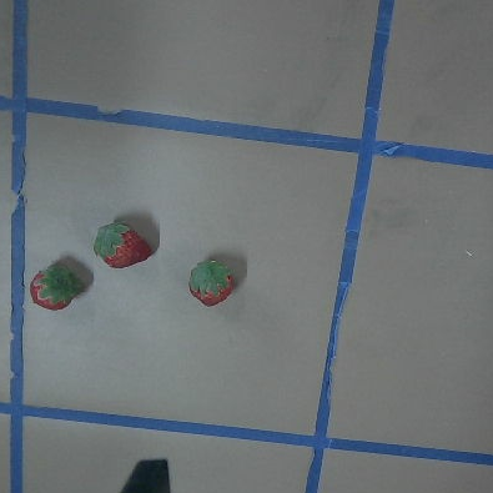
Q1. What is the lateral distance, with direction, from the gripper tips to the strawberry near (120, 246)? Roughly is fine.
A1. 14 cm to the left

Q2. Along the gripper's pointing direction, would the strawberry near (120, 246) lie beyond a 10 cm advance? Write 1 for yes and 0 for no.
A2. 1

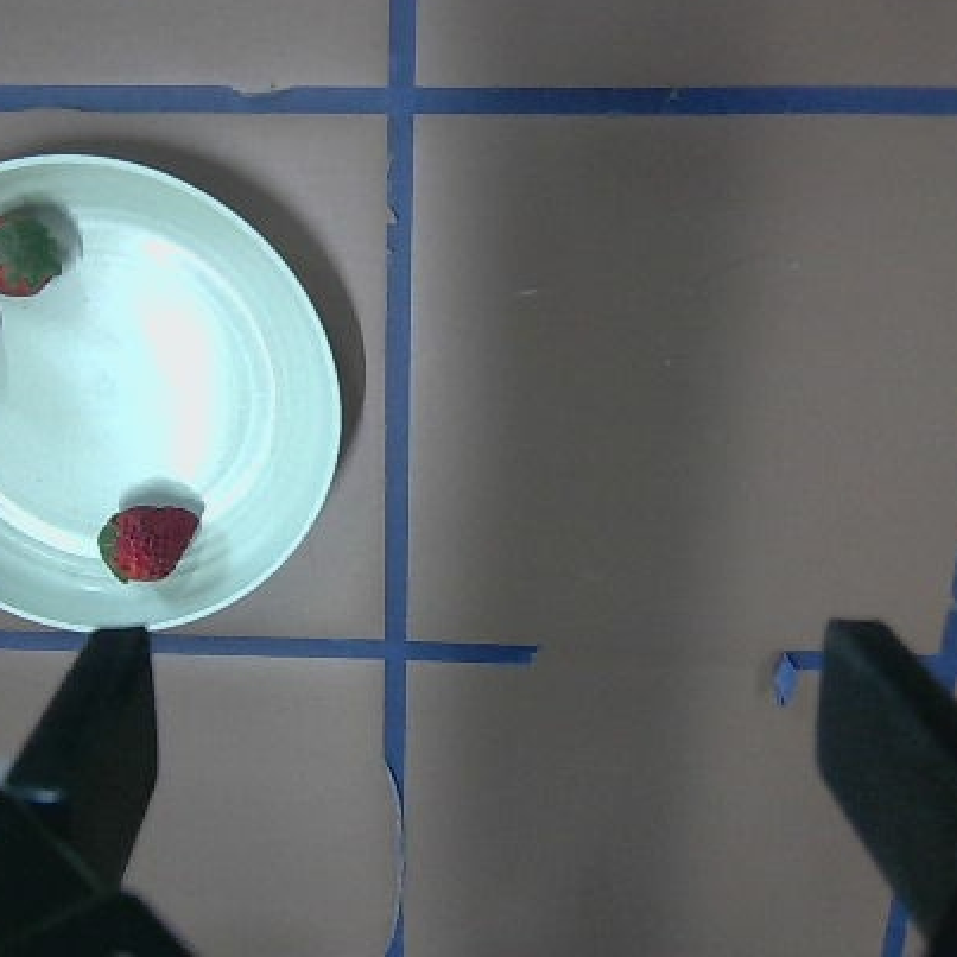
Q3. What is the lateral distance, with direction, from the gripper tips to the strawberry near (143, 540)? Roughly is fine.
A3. 12 cm to the left

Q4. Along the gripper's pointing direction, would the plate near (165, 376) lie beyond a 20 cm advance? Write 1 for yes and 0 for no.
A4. 1

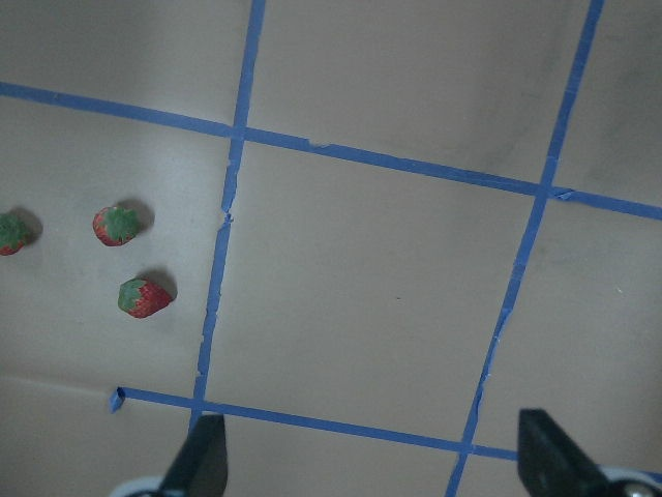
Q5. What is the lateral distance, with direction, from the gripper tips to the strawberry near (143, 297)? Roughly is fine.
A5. 16 cm to the left

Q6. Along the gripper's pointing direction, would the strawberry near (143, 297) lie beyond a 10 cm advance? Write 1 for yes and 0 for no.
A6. 1

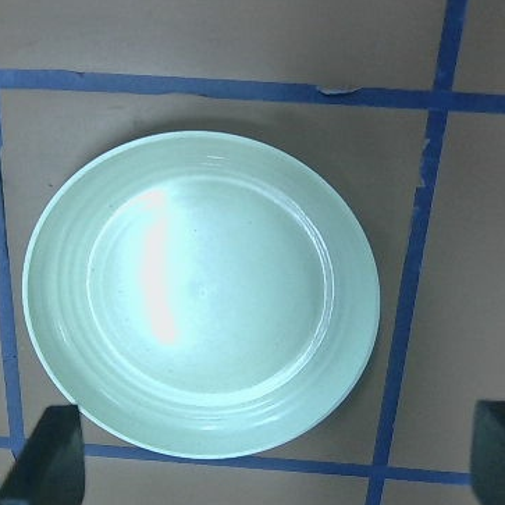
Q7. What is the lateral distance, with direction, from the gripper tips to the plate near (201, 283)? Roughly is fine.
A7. 3 cm to the left

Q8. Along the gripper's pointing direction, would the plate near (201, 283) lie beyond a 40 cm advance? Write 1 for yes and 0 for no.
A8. 0

